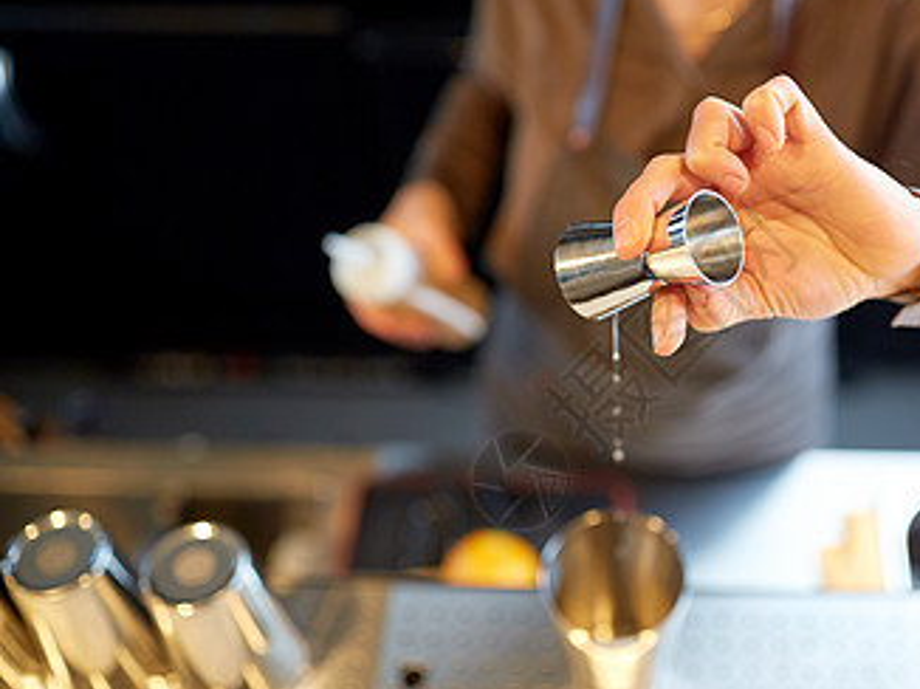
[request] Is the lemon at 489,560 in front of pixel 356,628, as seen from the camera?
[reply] no
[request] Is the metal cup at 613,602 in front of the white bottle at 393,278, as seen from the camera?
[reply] yes
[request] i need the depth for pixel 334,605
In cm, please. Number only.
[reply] 87.8
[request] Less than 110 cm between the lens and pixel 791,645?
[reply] yes
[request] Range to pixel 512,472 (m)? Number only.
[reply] 0.759
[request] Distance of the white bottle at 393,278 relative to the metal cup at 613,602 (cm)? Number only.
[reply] 29.1
